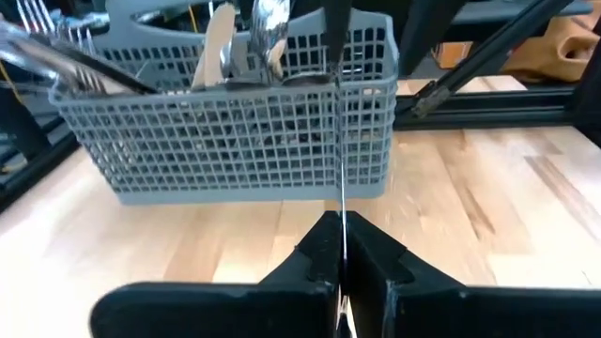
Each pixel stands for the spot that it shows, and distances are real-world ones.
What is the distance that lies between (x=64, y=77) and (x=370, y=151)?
0.27 m

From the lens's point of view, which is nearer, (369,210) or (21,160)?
(369,210)

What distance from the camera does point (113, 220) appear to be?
0.33 metres

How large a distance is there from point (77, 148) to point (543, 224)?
1.964 ft

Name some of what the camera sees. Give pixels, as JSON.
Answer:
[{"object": "grey mesh caddy", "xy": [225, 141]}]

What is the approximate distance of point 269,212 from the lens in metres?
0.32

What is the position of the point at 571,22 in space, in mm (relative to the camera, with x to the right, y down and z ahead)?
(865, -484, 973)

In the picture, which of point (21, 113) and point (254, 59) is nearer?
point (254, 59)

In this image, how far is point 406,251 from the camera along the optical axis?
0.238 feet

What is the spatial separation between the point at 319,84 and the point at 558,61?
1.12 meters

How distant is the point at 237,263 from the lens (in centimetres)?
27.5

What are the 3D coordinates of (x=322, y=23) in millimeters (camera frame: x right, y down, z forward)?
(21, -162, 330)

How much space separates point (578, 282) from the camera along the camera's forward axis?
0.761 ft

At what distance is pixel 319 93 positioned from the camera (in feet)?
0.85

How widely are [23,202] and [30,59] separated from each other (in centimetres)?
23.9

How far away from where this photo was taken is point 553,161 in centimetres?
34.4

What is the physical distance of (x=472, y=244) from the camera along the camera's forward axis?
0.27m
